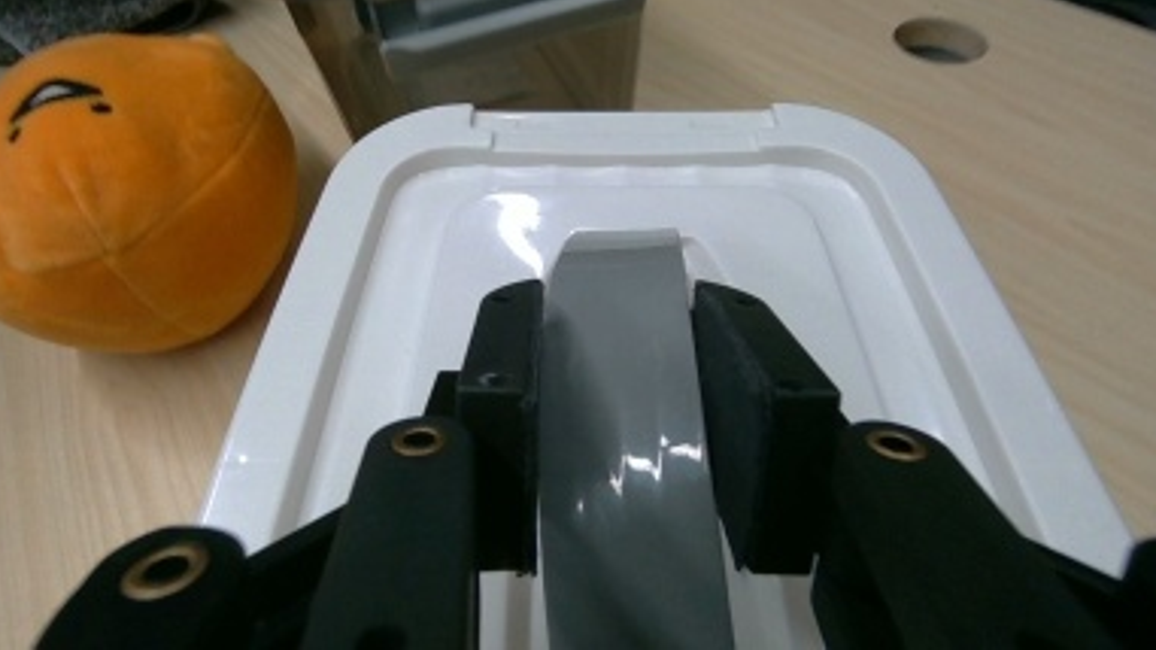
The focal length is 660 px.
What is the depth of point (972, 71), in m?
0.354
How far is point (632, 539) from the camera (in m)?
0.076
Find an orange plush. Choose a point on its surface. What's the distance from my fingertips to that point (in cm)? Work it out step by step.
Where the fingertips would meet: pixel (604, 324), depth ≈ 11.2 cm
Orange plush: pixel (110, 201), depth ≈ 20.5 cm
Forward = object depth − fingertip depth = 20.5 − 11.2 = 9.3 cm
Right of the fingertips ≈ -14.7 cm
Down from the fingertips ≈ -3.3 cm
Distance = √(forward² + right² + down²) = √(9.3² + (-14.7)² + (-3.3)²) = 17.7 cm
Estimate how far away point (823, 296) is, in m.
0.172
